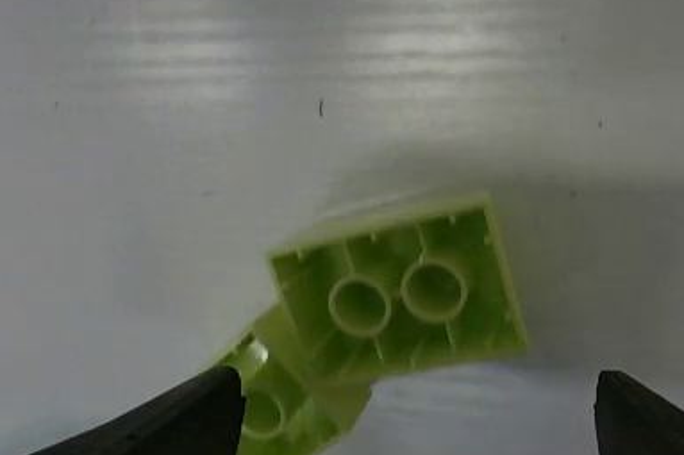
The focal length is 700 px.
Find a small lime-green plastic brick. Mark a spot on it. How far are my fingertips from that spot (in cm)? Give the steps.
Where the fingertips would meet: pixel (415, 386), depth ~ 14.9 cm
Small lime-green plastic brick: pixel (397, 291), depth ~ 14.2 cm
Ahead = object depth - fingertip depth = 14.2 - 14.9 = -0.7 cm
Right of the fingertips ~ -0.3 cm
Down from the fingertips ~ -2.0 cm
Total distance = sqrt(ahead**2 + right**2 + down**2) = sqrt((-0.7)**2 + (-0.3)**2 + (-2.0)**2) = 2.1 cm
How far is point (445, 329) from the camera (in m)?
0.14
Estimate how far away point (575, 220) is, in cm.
14.8
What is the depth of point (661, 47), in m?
0.13
